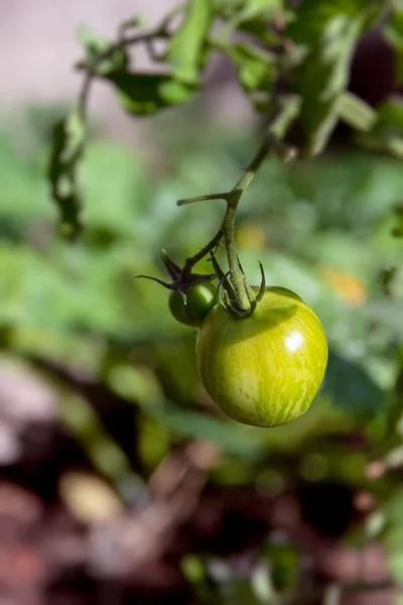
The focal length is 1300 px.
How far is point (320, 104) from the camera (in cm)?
53.1
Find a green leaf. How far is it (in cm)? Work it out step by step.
Position in the image: (66, 170)
Opposite edges: (66, 235), (73, 111)
Size in pixels = √((73 − 66)² + (235 − 111)²) = 124 px
True size ≈ 5.7 cm
Depth = focal length × true size ÷ size in pixels = 1300 × 5.7 ÷ 124 = 59.8 cm
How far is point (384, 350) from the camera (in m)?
0.719
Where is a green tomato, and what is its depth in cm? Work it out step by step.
Position in the image: (263, 359)
Opposite edges: (217, 403), (313, 313)
Size in pixels = √((313 − 217)² + (403 − 313)²) = 132 px
True size ≈ 4.3 cm
Depth = focal length × true size ÷ size in pixels = 1300 × 4.3 ÷ 132 = 42.3 cm
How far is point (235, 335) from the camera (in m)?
0.424
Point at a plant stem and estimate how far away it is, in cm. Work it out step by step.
Position in the image: (229, 224)
Opposite edges: (235, 313), (269, 133)
Size in pixels = √((269 − 235)² + (313 − 133)²) = 183 px
True size ≈ 5.9 cm
Depth = focal length × true size ÷ size in pixels = 1300 × 5.9 ÷ 183 = 41.9 cm
